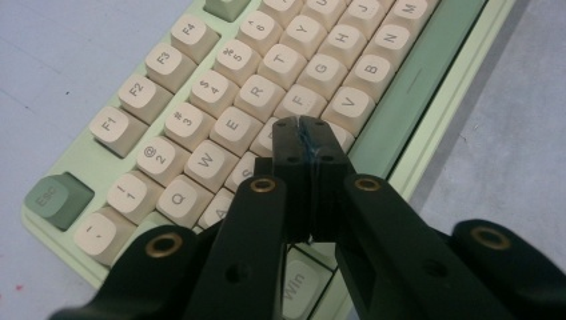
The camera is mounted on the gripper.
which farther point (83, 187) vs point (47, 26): point (47, 26)
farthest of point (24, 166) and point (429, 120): point (24, 166)
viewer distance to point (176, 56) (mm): 133
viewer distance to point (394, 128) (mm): 116
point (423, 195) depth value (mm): 132
